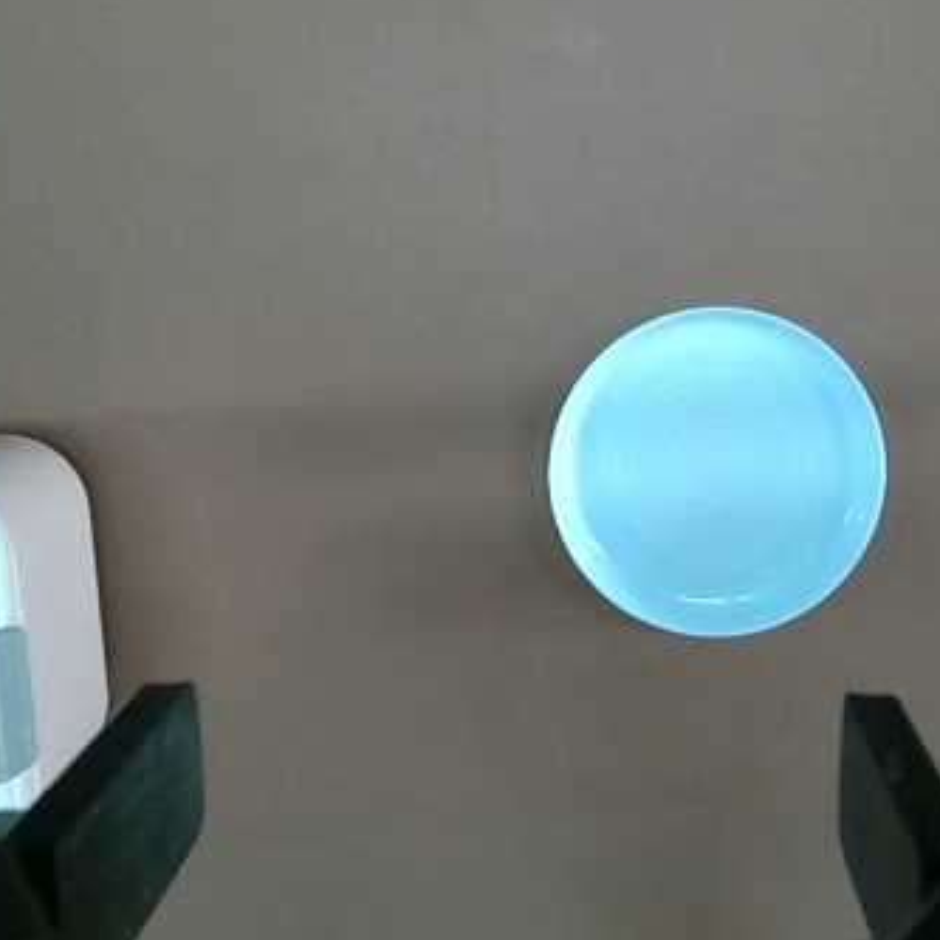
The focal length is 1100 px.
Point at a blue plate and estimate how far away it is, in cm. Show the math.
Location: (718, 444)
Edge pixels: (599, 590), (834, 355)
Span in pixels = √((834 − 599)² + (590 − 355)²) = 332 px
Real span ≈ 18.3 cm
Depth = focal length × real span / span in pixels = 1100 × 18.3 / 332 = 60.6 cm
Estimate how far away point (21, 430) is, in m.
0.612
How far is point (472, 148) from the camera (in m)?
0.599
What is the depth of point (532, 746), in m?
0.630
